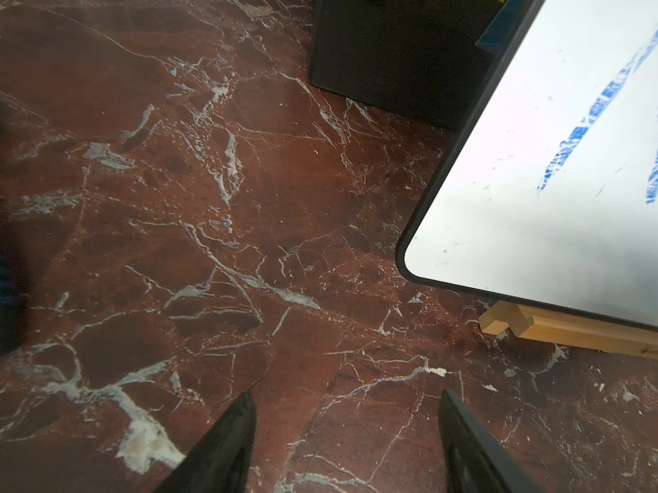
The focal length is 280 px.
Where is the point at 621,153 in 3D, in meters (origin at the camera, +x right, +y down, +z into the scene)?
(0.154, -0.046, 0.135)

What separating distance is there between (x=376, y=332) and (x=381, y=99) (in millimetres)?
235

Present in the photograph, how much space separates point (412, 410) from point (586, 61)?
0.709 ft

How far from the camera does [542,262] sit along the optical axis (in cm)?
18.0

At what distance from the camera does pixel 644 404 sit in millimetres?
269

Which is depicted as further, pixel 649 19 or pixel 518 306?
pixel 518 306

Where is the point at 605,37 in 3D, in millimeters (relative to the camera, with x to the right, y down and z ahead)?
(113, -80, 105)

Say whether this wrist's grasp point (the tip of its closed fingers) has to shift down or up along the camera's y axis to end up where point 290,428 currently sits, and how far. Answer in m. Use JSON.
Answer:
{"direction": "down", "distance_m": 0.059}

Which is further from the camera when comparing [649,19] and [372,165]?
[372,165]

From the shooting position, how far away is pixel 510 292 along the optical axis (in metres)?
0.197

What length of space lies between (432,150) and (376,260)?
16.3 cm

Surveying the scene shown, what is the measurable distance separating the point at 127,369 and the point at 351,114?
283 millimetres

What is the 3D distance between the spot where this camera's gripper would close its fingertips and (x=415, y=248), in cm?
10.0

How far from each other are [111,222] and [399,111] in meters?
0.290

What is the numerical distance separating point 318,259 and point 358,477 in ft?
0.467

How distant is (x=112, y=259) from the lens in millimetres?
189

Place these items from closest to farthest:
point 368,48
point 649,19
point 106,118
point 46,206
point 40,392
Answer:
point 649,19, point 40,392, point 46,206, point 106,118, point 368,48

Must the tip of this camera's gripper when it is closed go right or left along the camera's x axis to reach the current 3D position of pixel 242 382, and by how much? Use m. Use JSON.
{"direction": "left", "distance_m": 0.062}

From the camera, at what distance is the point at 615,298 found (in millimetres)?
207

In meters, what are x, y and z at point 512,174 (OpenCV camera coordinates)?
(0.098, -0.036, 0.141)

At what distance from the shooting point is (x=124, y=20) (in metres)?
0.265

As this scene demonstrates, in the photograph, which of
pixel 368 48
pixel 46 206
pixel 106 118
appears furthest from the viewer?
pixel 368 48

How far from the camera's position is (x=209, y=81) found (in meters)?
0.266

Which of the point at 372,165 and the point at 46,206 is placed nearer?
the point at 46,206

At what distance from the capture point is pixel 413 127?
1.069 feet

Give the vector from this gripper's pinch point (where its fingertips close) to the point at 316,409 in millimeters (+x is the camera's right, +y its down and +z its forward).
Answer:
(-14, 53, 92)

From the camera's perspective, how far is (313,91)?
30.0 centimetres
